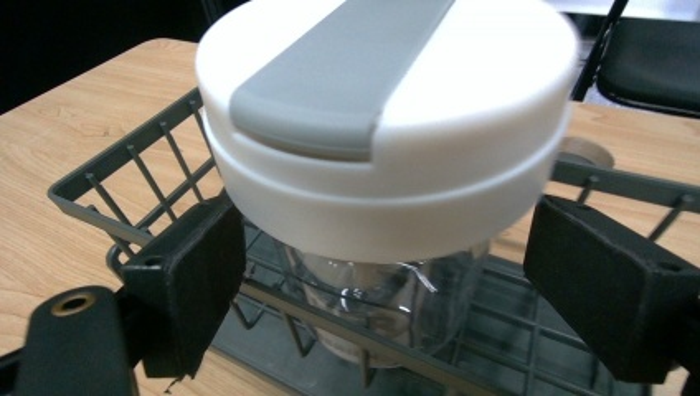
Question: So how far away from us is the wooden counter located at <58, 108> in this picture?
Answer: 38.1 cm

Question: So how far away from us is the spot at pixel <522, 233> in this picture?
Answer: 23.1 cm

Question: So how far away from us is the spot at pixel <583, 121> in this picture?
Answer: 31.5 cm

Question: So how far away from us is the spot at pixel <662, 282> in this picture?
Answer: 6.0 cm

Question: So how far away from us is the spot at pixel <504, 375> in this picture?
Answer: 15.4 cm

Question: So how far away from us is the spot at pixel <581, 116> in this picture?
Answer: 32.0 cm

